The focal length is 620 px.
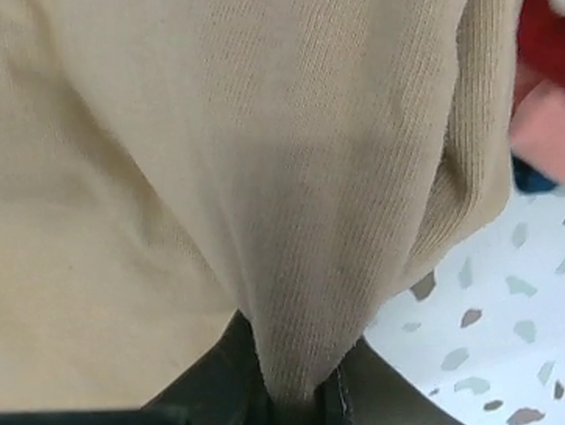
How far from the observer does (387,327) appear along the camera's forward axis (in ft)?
0.905

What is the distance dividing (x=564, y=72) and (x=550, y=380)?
0.611 feet

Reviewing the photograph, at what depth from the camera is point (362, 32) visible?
0.092 meters

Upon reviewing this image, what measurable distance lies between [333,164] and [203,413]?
0.040 meters

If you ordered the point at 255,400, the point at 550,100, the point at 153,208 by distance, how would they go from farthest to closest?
the point at 550,100
the point at 153,208
the point at 255,400

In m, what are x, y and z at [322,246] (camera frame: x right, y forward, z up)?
(0.006, 0.094, -0.005)

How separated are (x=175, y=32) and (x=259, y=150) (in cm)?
3.1

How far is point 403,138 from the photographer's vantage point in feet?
0.288

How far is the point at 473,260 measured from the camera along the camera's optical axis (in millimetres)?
270

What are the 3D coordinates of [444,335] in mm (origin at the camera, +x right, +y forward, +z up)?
(76, 283, -57)

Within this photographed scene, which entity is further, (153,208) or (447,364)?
(447,364)

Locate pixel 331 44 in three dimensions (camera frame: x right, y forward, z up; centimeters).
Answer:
(0.7, 9.3, 2.5)

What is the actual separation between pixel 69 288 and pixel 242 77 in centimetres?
12.4

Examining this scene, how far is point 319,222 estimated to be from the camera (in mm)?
93

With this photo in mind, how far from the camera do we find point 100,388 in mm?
214

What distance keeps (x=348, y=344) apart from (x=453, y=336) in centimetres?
20.2

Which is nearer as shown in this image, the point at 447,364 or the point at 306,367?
the point at 306,367

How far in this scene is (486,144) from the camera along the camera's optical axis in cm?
10.5

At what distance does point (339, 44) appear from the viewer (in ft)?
0.305

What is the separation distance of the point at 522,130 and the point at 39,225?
163 mm

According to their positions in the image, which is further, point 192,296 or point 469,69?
point 192,296

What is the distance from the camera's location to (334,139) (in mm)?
91

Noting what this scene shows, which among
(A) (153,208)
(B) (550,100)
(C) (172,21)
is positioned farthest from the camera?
(B) (550,100)
